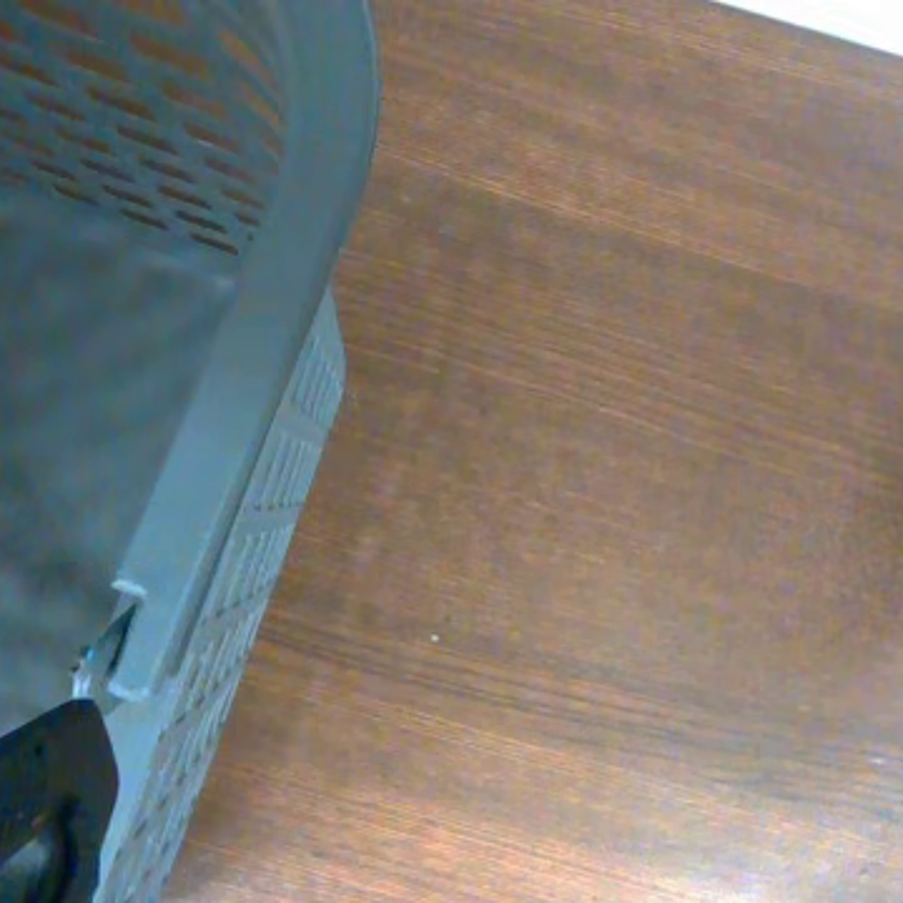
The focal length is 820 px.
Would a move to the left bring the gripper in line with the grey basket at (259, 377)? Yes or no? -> yes
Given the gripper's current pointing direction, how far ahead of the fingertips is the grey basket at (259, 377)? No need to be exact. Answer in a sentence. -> In the pointing direction, the distance still to close between the jaws and the grey basket at (259, 377) is 8 cm.
